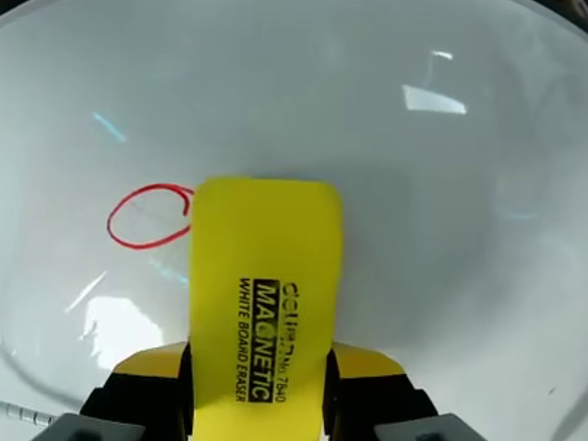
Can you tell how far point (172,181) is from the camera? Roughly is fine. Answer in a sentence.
The estimated depth of point (172,181) from the camera is 122 mm.
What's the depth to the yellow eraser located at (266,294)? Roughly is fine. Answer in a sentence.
The distance between the camera and the yellow eraser located at (266,294) comes out to 87 mm.
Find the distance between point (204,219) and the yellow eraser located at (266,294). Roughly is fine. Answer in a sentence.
The straight-line distance between point (204,219) and the yellow eraser located at (266,294) is 28 mm.
